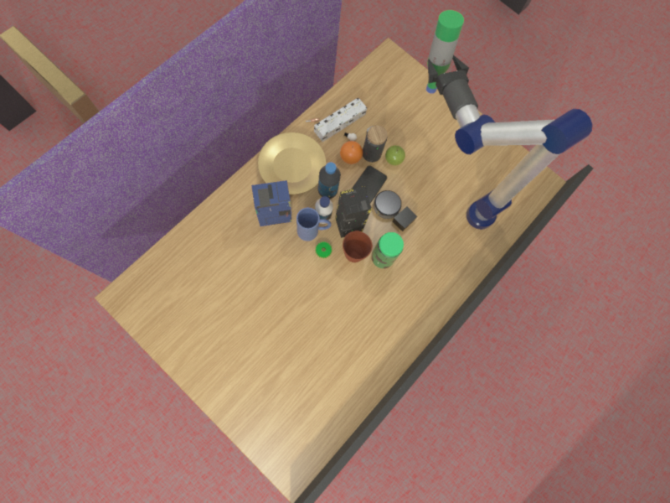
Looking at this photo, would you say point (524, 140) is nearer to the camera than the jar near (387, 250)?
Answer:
yes
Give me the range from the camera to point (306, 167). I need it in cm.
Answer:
144cm
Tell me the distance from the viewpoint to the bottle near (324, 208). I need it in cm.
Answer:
130cm
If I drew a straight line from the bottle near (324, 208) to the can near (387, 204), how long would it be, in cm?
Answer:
21cm
